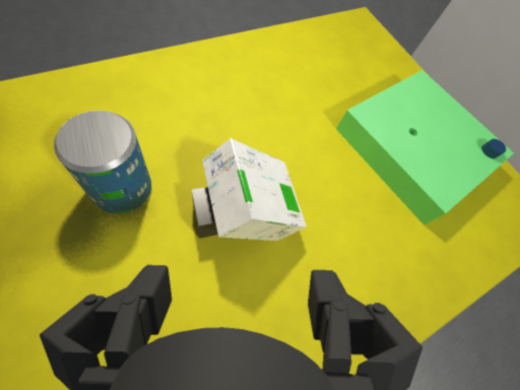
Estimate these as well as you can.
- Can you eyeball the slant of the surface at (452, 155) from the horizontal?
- 0 degrees
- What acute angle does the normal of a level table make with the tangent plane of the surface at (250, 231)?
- 0 degrees
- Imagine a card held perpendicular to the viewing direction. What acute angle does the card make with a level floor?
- 27 degrees
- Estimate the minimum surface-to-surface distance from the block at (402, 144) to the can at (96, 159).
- 299 millimetres
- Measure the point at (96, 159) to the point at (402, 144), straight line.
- 398 millimetres
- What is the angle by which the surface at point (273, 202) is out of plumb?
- 49 degrees
